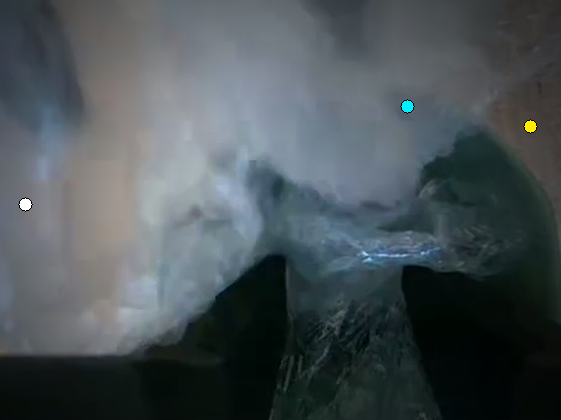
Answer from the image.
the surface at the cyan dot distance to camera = 0.180 meters
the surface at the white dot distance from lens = 0.204 meters
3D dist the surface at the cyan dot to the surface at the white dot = 0.188 meters
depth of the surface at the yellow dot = 0.176 meters
